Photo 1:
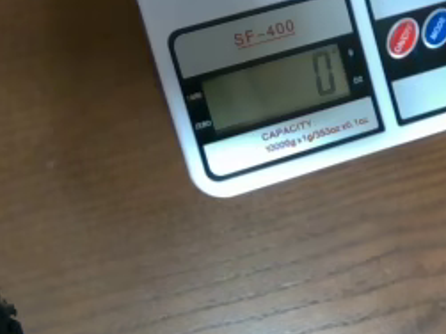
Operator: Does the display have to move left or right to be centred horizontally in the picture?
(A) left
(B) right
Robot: A
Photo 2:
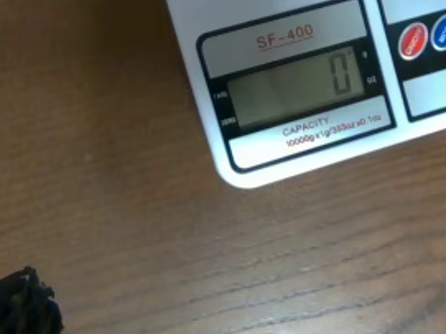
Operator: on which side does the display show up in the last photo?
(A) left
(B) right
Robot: B
